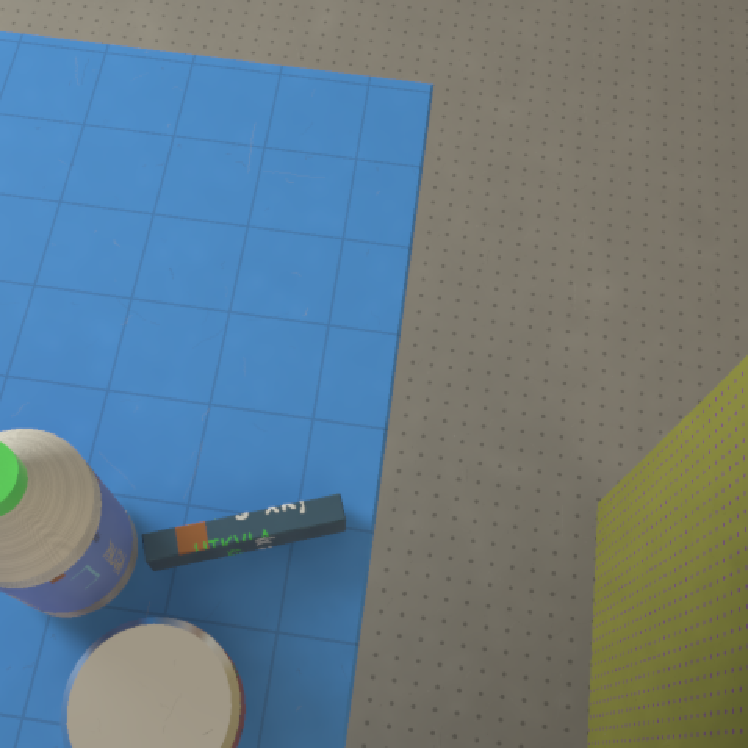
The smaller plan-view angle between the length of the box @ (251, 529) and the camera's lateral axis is 13 degrees.
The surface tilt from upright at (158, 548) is 89 degrees.
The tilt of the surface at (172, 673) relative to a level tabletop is 0 degrees.
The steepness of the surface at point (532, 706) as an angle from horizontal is 0 degrees.
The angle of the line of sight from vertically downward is 23 degrees.
